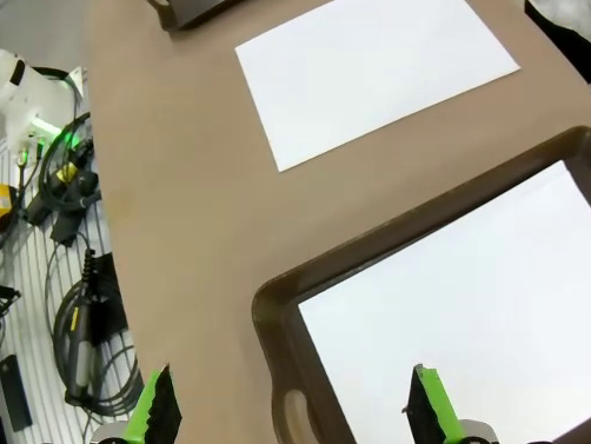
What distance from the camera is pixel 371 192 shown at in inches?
16.72

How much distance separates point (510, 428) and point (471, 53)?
395mm

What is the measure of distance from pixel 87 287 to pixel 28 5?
3.460m

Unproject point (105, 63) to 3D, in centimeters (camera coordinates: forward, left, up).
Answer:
(64.1, 32.1, 27.5)

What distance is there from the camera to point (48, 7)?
100.79 inches

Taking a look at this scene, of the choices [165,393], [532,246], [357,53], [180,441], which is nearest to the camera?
[165,393]

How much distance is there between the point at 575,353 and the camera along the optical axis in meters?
0.313

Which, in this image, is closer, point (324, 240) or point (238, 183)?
point (324, 240)

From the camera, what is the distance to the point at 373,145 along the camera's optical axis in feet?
1.440

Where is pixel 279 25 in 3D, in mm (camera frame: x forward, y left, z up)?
(534, 21, 267)

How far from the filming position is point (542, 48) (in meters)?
0.409

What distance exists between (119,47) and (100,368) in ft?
1.768

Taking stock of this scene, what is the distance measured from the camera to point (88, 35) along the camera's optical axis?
2.270 feet

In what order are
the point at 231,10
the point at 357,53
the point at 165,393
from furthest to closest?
the point at 231,10 > the point at 357,53 > the point at 165,393

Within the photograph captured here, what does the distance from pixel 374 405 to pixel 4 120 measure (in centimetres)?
284.0

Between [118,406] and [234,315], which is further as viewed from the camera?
[118,406]

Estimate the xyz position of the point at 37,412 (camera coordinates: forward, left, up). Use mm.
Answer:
(651, 499, -359)

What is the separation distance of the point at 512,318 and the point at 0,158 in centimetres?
114.3

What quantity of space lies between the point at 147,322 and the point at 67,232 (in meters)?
0.387

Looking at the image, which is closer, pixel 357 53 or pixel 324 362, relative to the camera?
pixel 324 362

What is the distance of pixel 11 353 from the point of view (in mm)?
710

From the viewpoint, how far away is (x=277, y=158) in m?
0.470

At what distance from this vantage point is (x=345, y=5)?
1.677 feet
